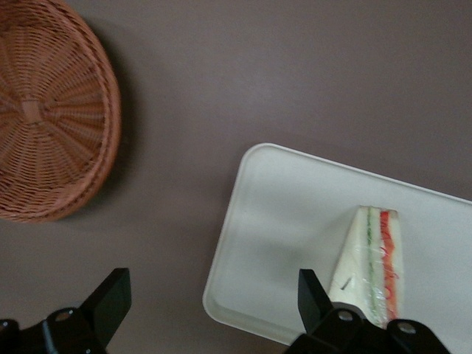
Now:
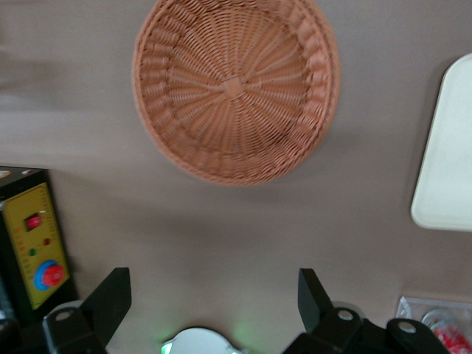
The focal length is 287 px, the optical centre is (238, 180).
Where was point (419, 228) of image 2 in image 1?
[213, 321]
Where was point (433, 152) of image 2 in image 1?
[231, 237]
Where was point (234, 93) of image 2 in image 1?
[31, 117]
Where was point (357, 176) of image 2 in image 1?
[153, 244]
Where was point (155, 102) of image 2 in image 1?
out of view
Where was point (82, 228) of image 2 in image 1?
out of view
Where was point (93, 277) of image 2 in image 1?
out of view
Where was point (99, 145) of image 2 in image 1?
out of view
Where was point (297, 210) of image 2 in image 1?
[87, 267]
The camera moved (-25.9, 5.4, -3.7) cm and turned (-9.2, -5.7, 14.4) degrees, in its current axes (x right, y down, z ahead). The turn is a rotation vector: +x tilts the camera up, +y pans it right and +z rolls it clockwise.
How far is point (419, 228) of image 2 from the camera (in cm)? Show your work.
Same point in image 1: (213, 321)
Lens distortion: small
Without the rotation = (213, 321) rotated by (9.2, 5.7, -14.4) degrees = (270, 266)
Shift in x = 270 - 419 = -149 px
Pixels from centre = 270 - 238 = 32 px
Depth = (focal length × move right - pixels from centre × move ahead) / shift = (287 × (-25.9) - 32 × (-3.7)) / (-149) = (-7433.3 - (-118.4)) / (-149) = -7314.9 / (-149) = 49.1 cm
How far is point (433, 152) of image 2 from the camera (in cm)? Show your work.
Same point in image 1: (231, 237)
Lens distortion: small
Without the rotation = (231, 237) rotated by (9.2, 5.7, -14.4) degrees = (268, 187)
Shift in x = 268 - 433 = -165 px
Pixels from centre = 268 - 238 = 30 px
Depth = (focal length × move right - pixels from centre × move ahead) / shift = (287 × (-25.9) - 30 × (-3.7)) / (-165) = (-7433.3 - (-111)) / (-165) = -7322.3 / (-165) = 44.4 cm
